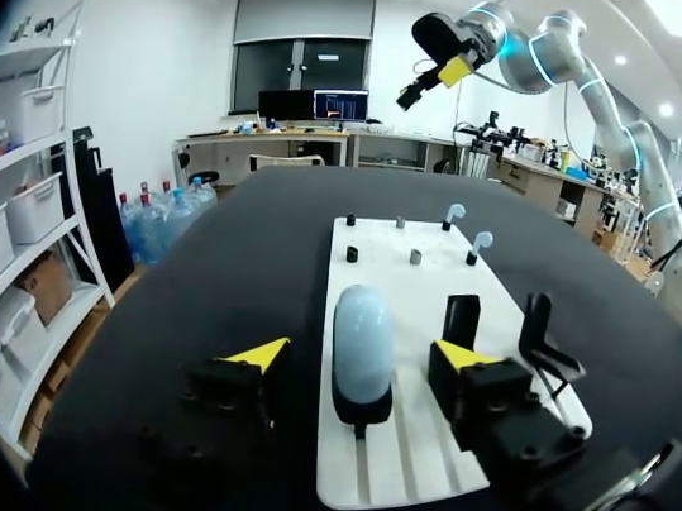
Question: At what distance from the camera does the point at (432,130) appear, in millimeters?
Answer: 2585mm, roughly.

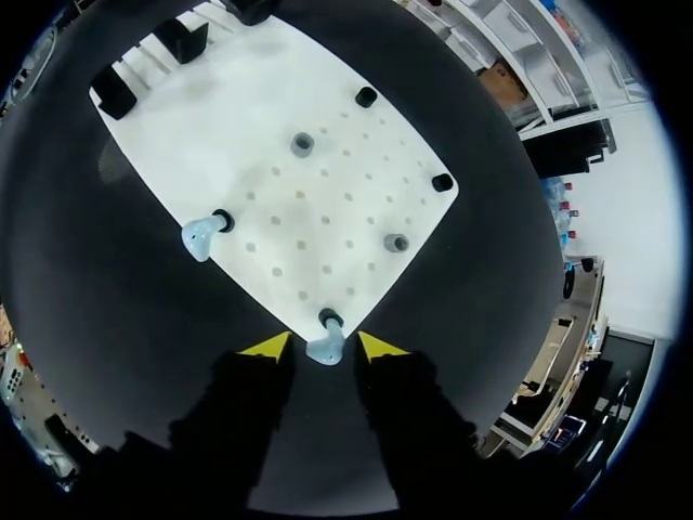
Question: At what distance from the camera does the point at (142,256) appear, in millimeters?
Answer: 104mm, roughly.

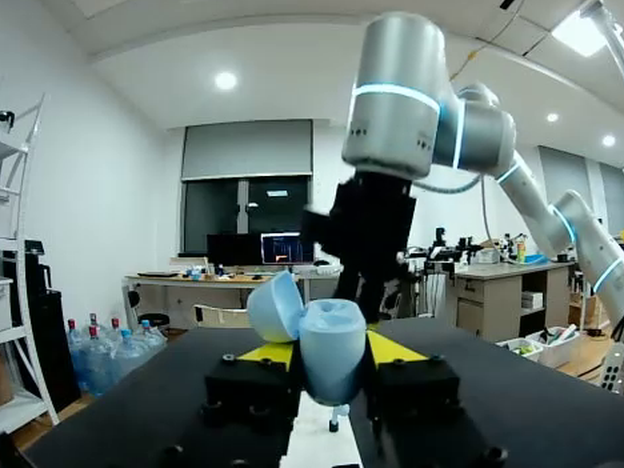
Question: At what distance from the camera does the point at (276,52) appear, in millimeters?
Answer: 1831mm, roughly.

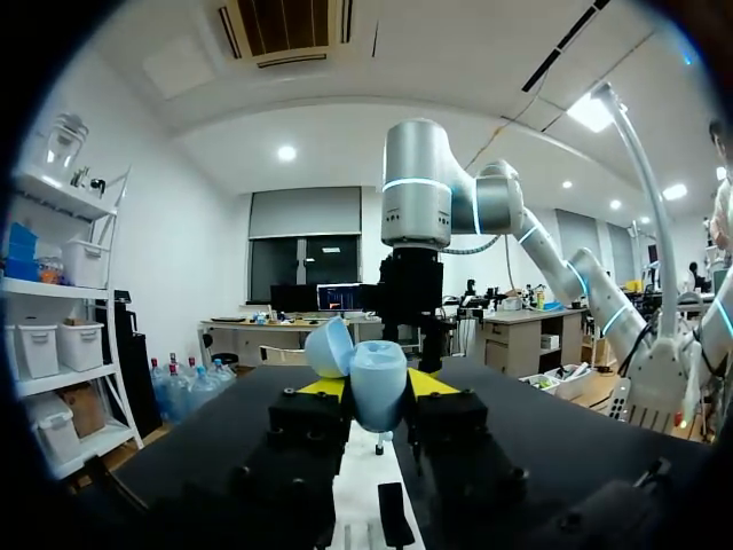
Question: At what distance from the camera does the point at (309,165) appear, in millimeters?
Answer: 2450mm, roughly.

